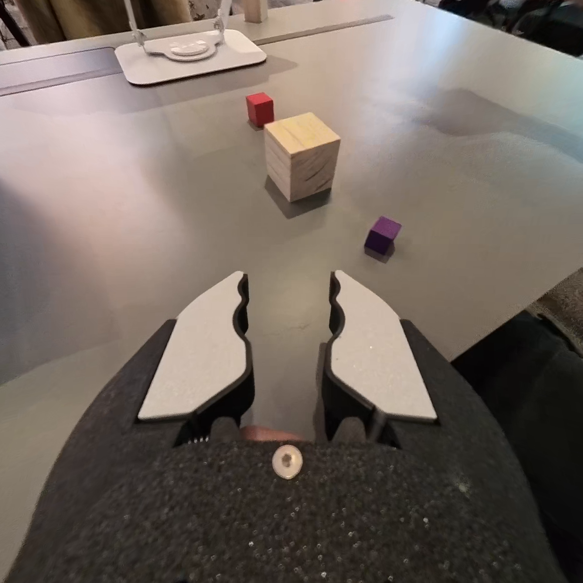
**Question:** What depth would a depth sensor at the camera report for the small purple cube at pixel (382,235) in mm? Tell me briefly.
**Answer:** Close to 198 mm.

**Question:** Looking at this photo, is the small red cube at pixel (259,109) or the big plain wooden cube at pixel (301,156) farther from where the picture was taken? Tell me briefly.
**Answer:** The small red cube is more distant.

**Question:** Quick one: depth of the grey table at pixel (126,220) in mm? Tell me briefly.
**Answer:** Approximately 230 mm.

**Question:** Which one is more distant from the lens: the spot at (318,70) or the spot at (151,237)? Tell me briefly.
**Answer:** The farther one is the spot at (318,70).

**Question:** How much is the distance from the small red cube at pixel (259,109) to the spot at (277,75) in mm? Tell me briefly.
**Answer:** 151 mm or so.

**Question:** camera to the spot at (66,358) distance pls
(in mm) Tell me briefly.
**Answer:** Somewhere near 167 mm.

